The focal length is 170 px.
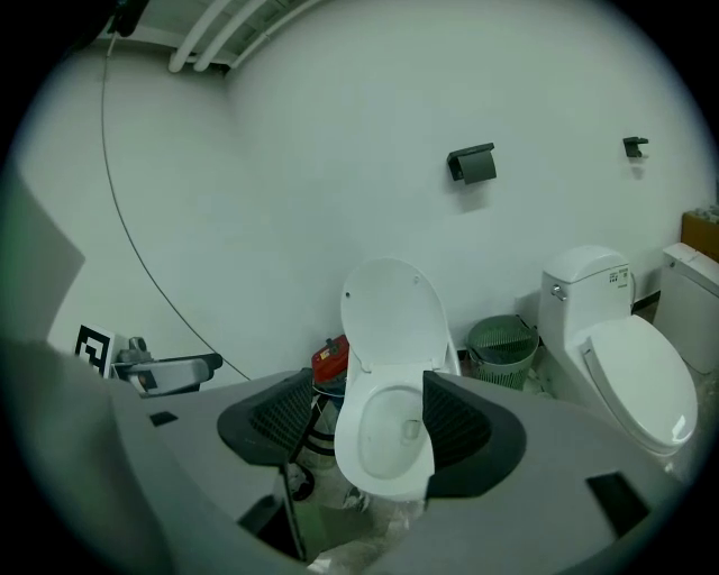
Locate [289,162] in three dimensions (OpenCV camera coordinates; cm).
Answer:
(-41.6, -72.1, 79.4)

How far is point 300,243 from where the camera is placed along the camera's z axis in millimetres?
993

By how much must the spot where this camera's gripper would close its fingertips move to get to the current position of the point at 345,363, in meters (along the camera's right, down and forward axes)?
(-0.078, 0.324, 0.706)

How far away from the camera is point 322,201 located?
0.839 meters

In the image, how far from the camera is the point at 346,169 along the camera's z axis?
0.730 m

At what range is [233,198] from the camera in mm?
789

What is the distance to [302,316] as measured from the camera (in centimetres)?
112.3

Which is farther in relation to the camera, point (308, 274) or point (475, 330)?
point (308, 274)

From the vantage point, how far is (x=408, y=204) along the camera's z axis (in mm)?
720

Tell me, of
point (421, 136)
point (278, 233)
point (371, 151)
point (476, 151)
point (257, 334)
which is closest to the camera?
point (476, 151)

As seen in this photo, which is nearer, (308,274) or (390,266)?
(390,266)

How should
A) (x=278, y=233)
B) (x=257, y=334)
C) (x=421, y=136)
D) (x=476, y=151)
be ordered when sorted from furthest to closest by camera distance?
(x=278, y=233)
(x=257, y=334)
(x=421, y=136)
(x=476, y=151)

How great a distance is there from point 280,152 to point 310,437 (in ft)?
5.527

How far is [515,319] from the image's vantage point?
71.3cm

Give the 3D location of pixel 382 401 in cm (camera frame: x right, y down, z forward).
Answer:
(7.9, 44.2, 59.1)

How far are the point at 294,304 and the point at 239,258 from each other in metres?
0.448

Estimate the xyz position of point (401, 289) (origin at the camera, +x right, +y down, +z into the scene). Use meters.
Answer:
(0.130, 0.002, 0.552)

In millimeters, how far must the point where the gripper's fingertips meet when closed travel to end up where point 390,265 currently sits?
468

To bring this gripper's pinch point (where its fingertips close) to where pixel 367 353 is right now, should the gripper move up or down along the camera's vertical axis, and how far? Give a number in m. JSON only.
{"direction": "down", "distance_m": 0.203}

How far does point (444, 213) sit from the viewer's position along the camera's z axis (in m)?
0.683

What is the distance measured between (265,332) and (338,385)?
485 mm

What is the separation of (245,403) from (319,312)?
1.167 m

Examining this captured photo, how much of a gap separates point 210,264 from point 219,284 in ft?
0.352

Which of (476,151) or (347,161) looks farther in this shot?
(347,161)

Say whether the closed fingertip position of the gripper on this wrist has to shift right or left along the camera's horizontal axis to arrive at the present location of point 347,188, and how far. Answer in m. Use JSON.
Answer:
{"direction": "left", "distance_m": 0.066}

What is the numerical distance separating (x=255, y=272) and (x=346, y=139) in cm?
84.8

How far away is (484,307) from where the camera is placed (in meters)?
0.785
